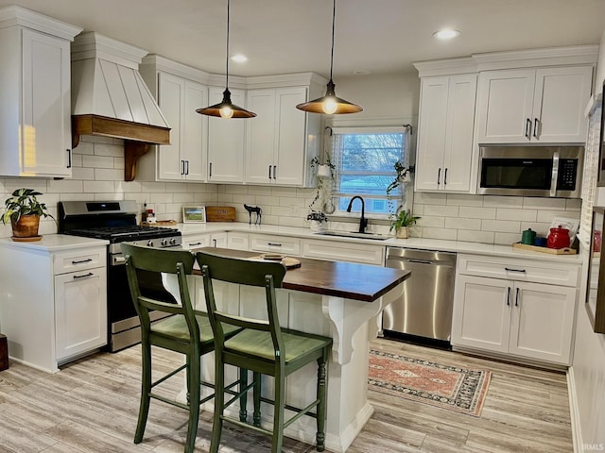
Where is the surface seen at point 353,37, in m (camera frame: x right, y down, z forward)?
(0.39, -1.45, 3.51)

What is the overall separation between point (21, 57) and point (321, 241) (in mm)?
2812

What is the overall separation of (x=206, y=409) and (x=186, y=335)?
75 cm

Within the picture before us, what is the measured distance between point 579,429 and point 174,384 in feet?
8.20

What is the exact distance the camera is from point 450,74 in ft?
13.4

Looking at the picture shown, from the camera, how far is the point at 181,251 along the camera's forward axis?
2.12 metres

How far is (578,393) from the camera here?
2.86 m

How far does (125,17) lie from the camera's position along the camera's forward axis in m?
3.27

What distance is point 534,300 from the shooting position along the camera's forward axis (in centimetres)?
359

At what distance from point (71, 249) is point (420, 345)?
295cm

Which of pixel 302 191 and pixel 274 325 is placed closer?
pixel 274 325

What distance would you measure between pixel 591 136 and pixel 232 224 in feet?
11.7

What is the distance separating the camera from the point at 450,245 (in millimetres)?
3996

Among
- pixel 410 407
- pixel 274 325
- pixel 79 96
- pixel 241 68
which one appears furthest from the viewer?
pixel 241 68

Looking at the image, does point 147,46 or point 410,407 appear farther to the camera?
point 147,46

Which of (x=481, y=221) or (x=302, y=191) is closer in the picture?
(x=481, y=221)

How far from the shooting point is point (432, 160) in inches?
166

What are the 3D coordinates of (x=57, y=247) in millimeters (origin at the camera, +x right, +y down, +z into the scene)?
(-1708, 148, 3199)

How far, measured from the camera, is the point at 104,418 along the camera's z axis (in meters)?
2.72

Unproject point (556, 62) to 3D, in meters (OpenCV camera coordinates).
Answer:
(2.03, -1.31, 3.67)

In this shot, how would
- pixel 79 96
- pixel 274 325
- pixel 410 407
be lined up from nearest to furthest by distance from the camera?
pixel 274 325
pixel 410 407
pixel 79 96

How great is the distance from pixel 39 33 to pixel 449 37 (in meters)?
3.01

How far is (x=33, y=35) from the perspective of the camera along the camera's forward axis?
10.8 feet
